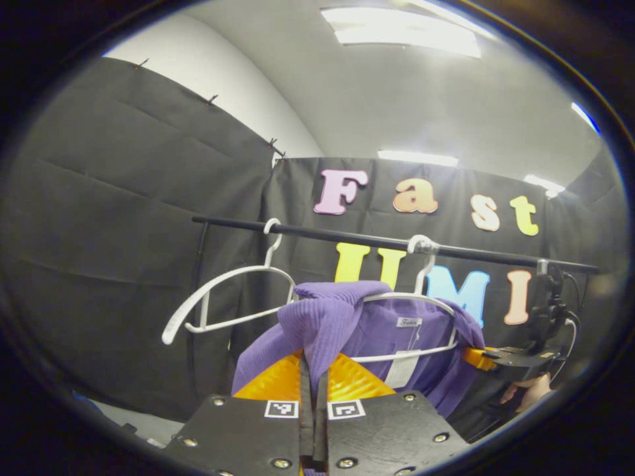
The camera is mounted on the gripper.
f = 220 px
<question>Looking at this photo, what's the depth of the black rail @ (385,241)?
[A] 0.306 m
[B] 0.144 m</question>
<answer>A</answer>
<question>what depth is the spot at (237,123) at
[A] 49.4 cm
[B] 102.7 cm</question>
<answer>B</answer>
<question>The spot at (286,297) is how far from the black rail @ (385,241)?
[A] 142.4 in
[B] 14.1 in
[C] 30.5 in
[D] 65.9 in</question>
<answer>C</answer>
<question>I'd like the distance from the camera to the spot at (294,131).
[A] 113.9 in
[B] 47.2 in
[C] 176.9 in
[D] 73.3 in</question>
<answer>D</answer>
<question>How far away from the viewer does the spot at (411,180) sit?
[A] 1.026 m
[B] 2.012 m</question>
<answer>A</answer>
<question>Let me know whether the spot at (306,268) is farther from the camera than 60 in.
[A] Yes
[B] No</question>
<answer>B</answer>
